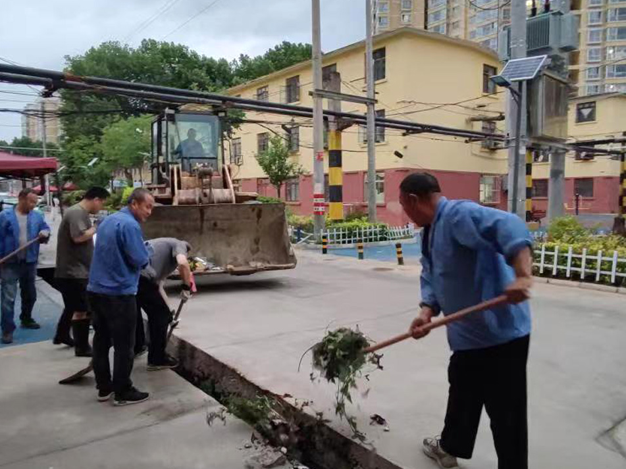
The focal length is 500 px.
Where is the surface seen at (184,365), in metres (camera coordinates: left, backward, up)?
(1.33, -5.18, -1.36)

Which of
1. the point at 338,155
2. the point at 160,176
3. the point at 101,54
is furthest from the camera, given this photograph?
the point at 101,54

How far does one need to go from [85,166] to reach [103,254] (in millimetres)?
35198

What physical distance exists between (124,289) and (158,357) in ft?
3.96

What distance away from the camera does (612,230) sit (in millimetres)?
14336

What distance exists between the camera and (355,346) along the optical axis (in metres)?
3.11

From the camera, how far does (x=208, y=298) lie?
7.71m

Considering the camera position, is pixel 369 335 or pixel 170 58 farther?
pixel 170 58

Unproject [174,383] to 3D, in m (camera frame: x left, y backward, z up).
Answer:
(1.19, -4.29, -1.27)

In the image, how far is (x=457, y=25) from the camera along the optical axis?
71281 mm

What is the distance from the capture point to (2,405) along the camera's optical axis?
12.6ft

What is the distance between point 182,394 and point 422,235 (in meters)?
2.49

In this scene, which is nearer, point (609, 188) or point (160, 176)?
point (160, 176)

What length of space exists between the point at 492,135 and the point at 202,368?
668 inches

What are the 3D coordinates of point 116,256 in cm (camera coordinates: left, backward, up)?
(143, -366, -16)

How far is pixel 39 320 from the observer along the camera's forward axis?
6.64 meters

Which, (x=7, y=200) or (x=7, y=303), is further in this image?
(x=7, y=200)

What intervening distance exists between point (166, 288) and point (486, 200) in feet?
70.4

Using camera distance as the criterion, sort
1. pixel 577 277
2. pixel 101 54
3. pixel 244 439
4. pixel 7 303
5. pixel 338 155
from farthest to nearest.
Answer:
pixel 101 54 → pixel 338 155 → pixel 577 277 → pixel 7 303 → pixel 244 439

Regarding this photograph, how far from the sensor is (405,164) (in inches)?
879

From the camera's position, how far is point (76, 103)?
29197 mm

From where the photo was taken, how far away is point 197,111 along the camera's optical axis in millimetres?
10197

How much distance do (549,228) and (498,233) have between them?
28.7ft
